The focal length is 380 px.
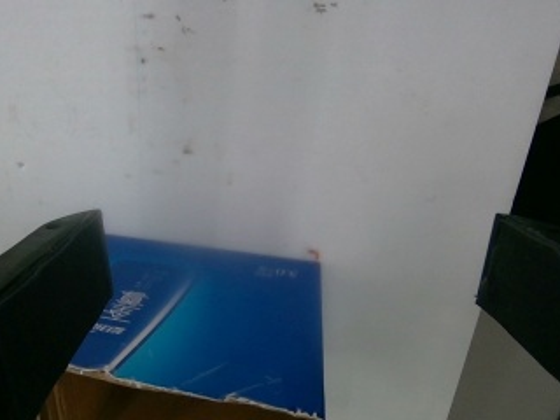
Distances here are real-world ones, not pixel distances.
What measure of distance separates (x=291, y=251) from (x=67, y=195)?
0.204 meters

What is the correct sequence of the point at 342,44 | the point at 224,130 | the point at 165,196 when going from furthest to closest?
the point at 165,196, the point at 224,130, the point at 342,44

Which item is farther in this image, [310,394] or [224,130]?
[224,130]

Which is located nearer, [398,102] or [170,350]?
[170,350]

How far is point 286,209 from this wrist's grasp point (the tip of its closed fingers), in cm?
20.0

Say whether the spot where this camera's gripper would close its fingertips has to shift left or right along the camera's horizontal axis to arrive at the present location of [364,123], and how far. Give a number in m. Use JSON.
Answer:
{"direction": "right", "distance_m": 0.061}

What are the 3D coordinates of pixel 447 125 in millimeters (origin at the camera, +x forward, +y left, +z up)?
(285, -122, 62)

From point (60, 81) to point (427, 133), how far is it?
0.951 feet

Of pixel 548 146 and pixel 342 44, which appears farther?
pixel 548 146

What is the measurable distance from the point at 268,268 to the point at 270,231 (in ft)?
0.108

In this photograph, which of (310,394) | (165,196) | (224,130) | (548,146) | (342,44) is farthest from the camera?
(548,146)

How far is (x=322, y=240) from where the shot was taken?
320 millimetres

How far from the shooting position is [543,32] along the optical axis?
0.263m

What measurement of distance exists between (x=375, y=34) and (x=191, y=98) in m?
0.142

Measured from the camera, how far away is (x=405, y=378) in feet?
1.175

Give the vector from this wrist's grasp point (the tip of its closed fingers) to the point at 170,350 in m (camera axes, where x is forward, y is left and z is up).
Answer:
(0.088, 0.062, -0.069)

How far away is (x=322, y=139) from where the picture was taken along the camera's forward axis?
0.965 feet

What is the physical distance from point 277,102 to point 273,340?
0.171 meters

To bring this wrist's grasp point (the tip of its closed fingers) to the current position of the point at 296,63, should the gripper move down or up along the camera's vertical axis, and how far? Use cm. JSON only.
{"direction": "up", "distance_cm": 11.4}

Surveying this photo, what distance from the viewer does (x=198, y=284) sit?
269 millimetres

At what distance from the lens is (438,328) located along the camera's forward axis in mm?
339

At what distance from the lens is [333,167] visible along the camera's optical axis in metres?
0.300

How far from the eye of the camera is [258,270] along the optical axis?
30.1 cm

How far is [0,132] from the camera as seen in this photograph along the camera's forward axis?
311mm

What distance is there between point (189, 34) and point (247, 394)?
24.4 cm

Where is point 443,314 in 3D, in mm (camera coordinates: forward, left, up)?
(334, -140, -89)

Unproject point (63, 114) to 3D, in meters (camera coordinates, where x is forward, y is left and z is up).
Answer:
(0.302, 0.179, 0.079)
